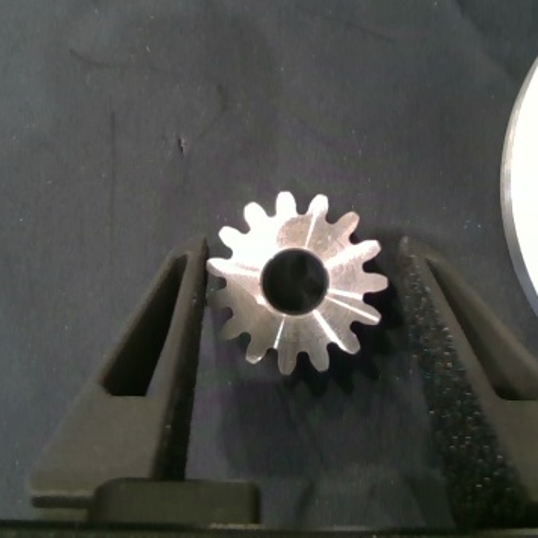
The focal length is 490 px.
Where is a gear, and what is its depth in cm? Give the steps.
Location: (296, 257)
Edge pixels: (287, 191), (307, 353)
Size in pixels = sqrt((307 - 287)^2 + (353 - 191)^2) = 163 px
True size: about 3.9 cm
Depth = focal length * true size / size in pixels = 490 * 3.9 / 163 = 11.7 cm
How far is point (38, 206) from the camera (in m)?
0.14
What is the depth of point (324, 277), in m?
0.12
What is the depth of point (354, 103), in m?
0.14
